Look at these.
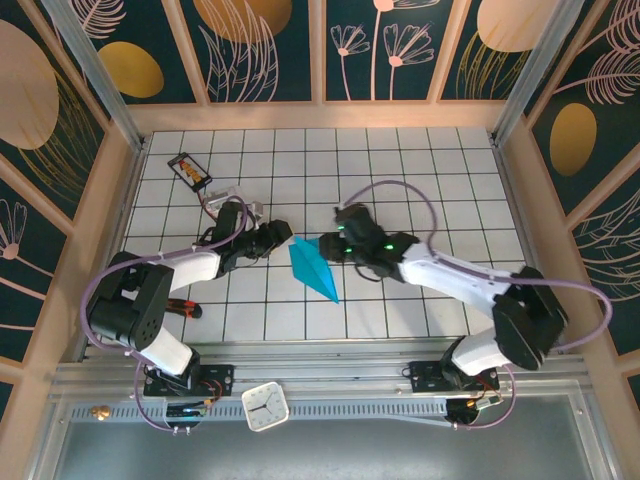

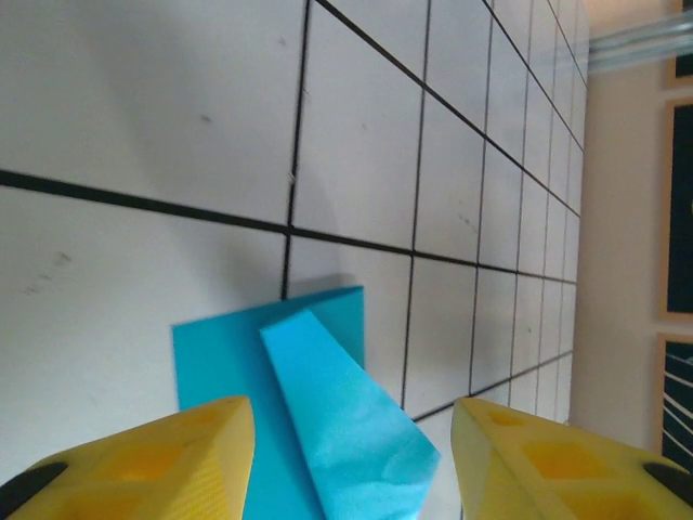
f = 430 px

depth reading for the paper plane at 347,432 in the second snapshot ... 17.8 centimetres.
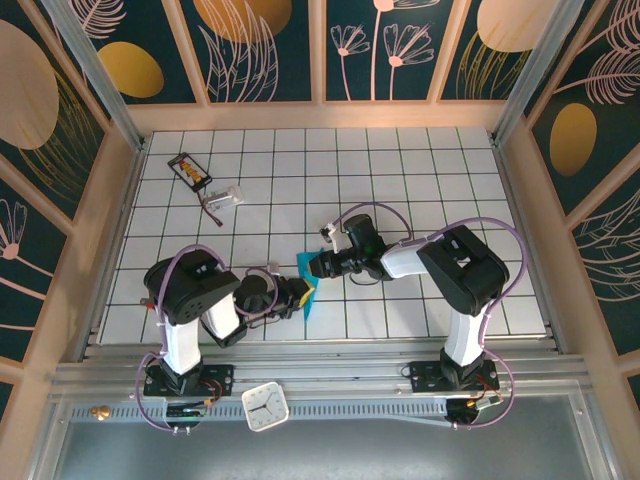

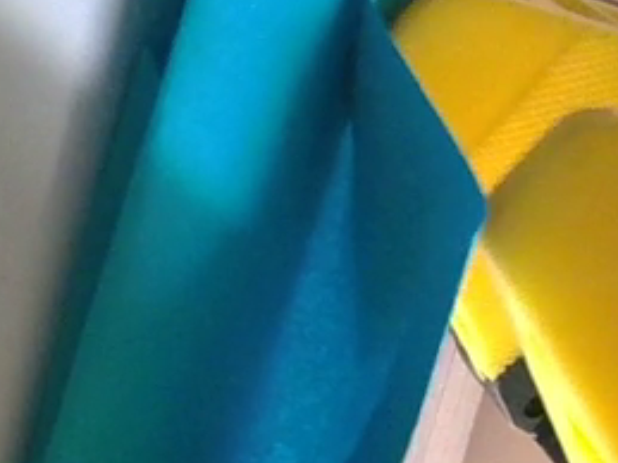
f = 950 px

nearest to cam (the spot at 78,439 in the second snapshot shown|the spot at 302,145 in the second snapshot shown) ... The spot at 78,439 in the second snapshot shown.
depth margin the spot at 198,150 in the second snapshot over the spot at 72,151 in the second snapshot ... 2.9 centimetres.
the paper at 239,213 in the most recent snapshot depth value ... 7.8 centimetres.
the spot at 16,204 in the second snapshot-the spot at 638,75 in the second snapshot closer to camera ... The spot at 16,204 in the second snapshot.
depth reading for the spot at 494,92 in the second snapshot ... 34.4 centimetres.
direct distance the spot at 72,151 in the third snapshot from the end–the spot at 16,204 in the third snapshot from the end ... 1.9 centimetres.
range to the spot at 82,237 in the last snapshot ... 7.1 centimetres.
